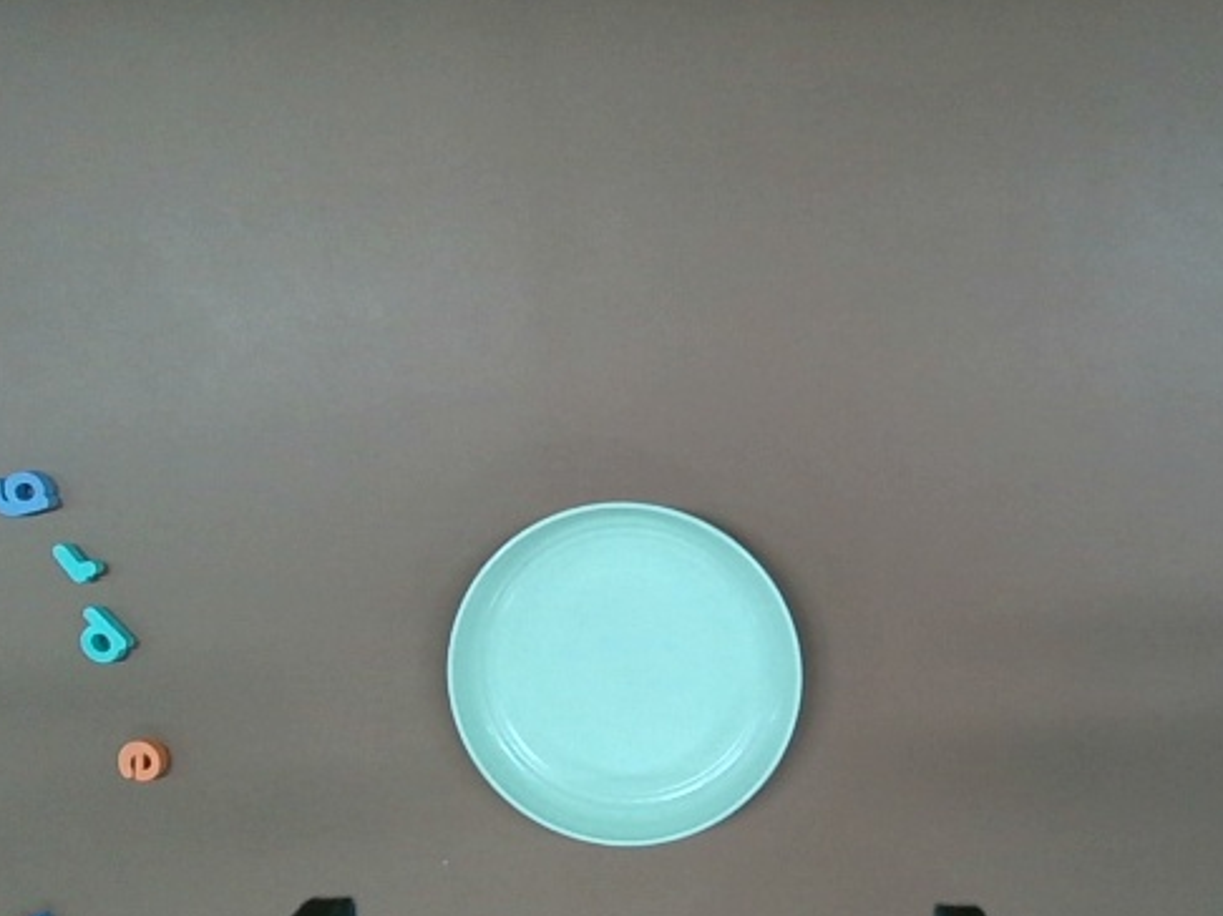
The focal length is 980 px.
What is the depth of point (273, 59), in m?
0.52
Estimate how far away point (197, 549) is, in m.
0.57
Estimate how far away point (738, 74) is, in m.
0.52
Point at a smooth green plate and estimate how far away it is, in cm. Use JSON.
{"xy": [625, 655], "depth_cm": 56.2}
